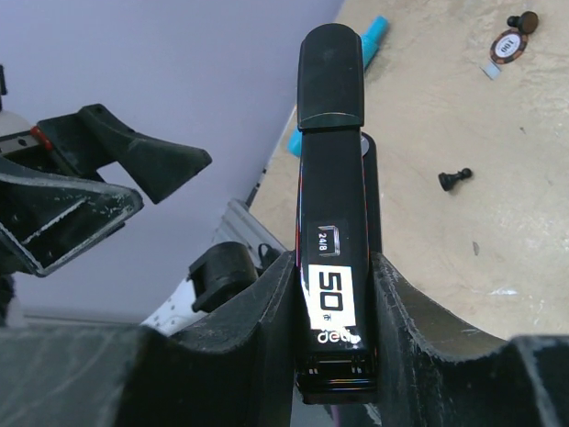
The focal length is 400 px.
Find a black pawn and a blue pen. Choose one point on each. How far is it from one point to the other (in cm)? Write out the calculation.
Black pawn: pixel (449, 179), depth ~ 41.8 cm
Blue pen: pixel (373, 36), depth ~ 56.5 cm
Offset across the image ~ 22.6 cm
Depth offset = 56.5 - 41.8 = 14.7 cm
Distance = sqrt(offset across the image**2 + depth offset**2) = sqrt(22.6**2 + 14.7**2) = 27.0 cm
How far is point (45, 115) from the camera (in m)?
0.569
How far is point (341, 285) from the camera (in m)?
0.120
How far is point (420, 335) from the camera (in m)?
0.072
